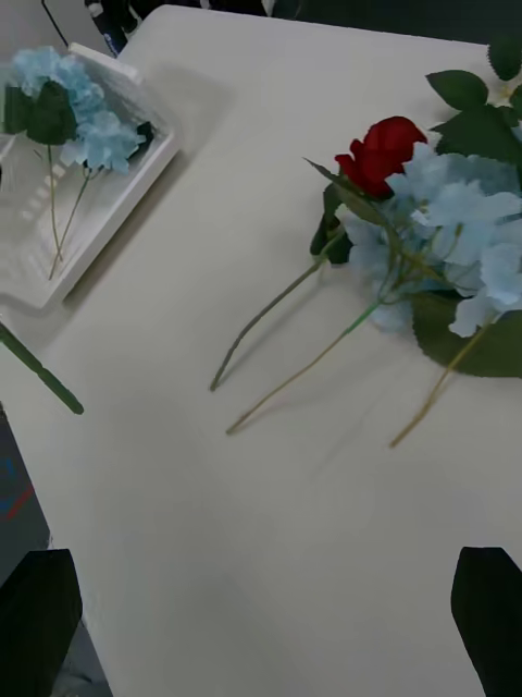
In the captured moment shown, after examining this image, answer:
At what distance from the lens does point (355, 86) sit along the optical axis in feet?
1.638

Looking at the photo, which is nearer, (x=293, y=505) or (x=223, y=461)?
(x=293, y=505)

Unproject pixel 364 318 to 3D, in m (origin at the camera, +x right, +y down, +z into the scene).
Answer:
(0.101, -0.029, 0.397)

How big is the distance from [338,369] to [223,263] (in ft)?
0.684

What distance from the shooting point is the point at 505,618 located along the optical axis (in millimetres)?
81

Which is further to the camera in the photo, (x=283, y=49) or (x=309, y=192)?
(x=283, y=49)

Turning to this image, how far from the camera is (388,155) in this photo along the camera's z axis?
1.178 feet

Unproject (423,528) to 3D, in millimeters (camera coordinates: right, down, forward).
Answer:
(125, 133, 316)

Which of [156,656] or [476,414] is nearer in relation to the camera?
[476,414]

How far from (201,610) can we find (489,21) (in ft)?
5.738

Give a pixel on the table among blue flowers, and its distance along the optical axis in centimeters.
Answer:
[469,229], 27.3 centimeters

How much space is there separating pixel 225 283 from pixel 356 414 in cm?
22.4

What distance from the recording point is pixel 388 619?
1.014 ft

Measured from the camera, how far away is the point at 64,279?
62.2cm

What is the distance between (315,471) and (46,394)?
43.6 cm

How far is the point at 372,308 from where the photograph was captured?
0.373m

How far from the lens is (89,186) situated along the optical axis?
0.741m

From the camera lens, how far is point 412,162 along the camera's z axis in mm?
320
